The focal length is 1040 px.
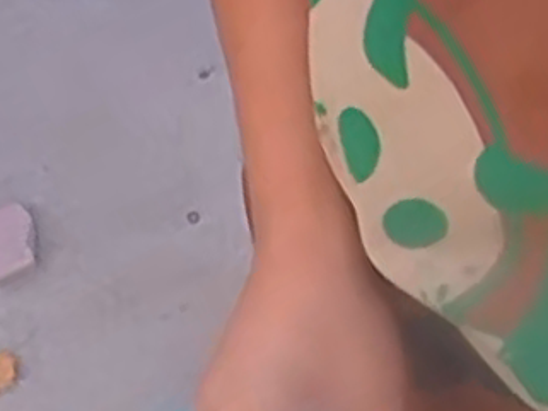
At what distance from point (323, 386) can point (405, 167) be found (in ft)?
0.33

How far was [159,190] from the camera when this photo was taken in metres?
1.55

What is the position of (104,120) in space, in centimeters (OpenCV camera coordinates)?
(-25.9, -13.1, 158.9)

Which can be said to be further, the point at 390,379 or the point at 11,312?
the point at 11,312

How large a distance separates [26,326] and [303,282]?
3.942 feet

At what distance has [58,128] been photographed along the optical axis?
1587 millimetres

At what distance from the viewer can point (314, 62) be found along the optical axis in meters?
0.34

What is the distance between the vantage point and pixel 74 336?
4.966 ft

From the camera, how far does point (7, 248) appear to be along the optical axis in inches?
59.04

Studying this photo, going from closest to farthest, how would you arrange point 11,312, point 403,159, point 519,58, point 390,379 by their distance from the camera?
point 519,58
point 403,159
point 390,379
point 11,312

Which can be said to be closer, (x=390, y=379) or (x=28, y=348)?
(x=390, y=379)

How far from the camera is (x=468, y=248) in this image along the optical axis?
0.32 meters

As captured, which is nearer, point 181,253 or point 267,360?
point 267,360

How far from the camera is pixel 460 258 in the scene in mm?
321

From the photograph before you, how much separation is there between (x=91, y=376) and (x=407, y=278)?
1231mm

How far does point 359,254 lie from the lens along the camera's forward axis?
1.210 ft

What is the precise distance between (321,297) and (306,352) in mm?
20

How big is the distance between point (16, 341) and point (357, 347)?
121.3cm

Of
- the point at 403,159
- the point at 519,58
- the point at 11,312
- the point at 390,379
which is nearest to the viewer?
the point at 519,58

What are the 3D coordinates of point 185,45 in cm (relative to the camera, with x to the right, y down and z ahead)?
(-13.7, -24.7, 159.7)

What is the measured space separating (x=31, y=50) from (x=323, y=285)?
135.1 centimetres

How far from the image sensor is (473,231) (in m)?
0.31

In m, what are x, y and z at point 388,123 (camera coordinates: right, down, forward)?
(0.034, -0.024, 0.305)
